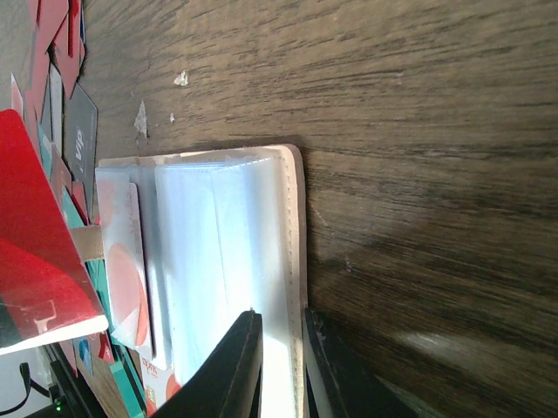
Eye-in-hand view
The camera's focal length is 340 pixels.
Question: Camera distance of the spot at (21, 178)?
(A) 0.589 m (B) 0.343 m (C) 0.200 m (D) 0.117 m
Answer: (D)

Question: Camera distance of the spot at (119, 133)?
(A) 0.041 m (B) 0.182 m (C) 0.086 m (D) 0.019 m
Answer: (B)

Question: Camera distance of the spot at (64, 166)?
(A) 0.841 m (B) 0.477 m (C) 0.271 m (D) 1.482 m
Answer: (C)

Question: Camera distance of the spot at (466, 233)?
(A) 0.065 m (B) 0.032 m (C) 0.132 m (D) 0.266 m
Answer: (A)

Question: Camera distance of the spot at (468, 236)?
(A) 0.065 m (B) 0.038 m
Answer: (A)

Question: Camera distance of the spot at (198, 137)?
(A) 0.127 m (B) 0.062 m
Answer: (A)

